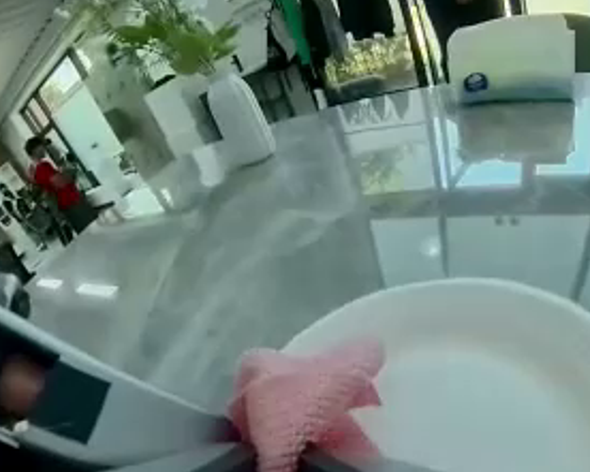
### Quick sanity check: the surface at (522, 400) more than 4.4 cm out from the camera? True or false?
True.

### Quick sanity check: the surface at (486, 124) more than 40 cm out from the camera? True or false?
False.

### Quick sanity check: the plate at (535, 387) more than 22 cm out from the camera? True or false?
False.

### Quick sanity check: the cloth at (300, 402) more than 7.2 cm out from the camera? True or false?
True.

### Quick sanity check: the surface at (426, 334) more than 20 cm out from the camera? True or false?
False.

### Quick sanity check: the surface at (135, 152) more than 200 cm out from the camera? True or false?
True.

